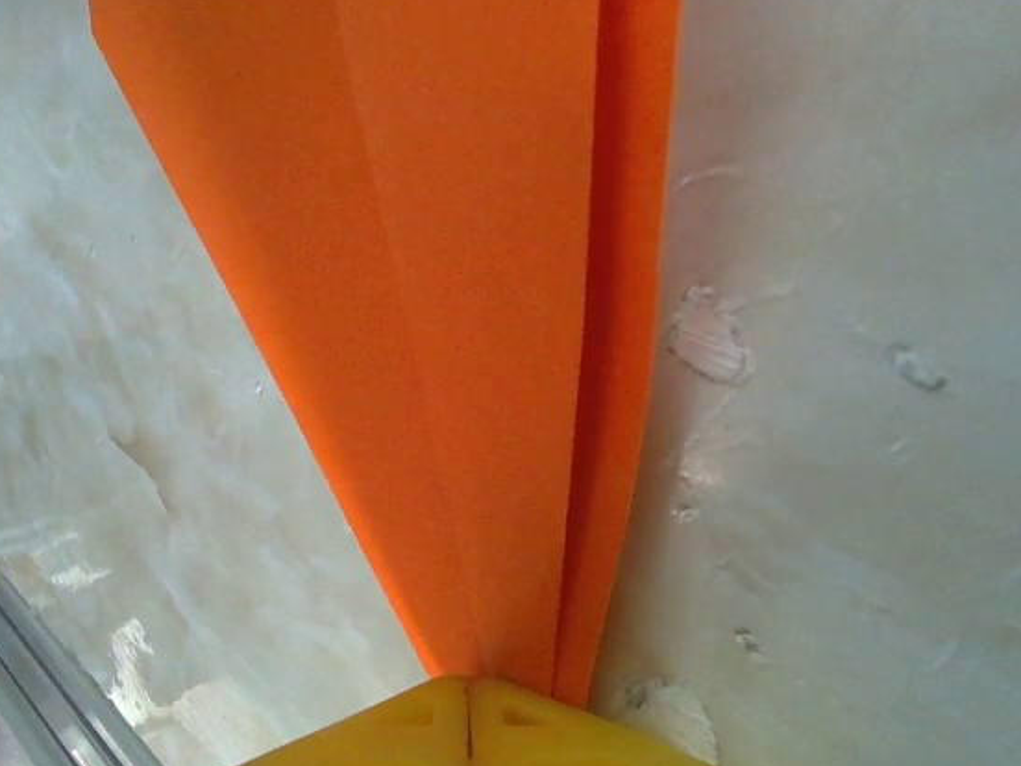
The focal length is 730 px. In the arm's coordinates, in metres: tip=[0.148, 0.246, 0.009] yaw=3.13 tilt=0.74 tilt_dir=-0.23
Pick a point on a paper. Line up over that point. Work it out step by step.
Paper: pixel (463, 306)
Where the gripper would land: (478, 709)
Error right in the picture ≈ -0.001 m
Error up in the picture ≈ 0.052 m
Picture right, in the arm's axes = (cos(yaw), sin(yaw)) = (cos(3.13), sin(3.13)) = (-1.000, 0.012)
Picture up, in the arm's axes = (-sin(yaw), cos(yaw)) = (-0.012, -1.000)
Move = error right · picture right + error up · picture up = -0.001 · (-1.000, 0.012) + 0.052 · (-0.012, -1.000) = (0.000, -0.052) m
Target = tip + move = (0.148, 0.246) + (0.000, -0.052) = (0.148, 0.194) m
Distance to move = √(0.000² + (-0.052)²) = 0.052 m
Lined up before the move (within 0.02 m)? 0.052 ≥ 0.02, so no
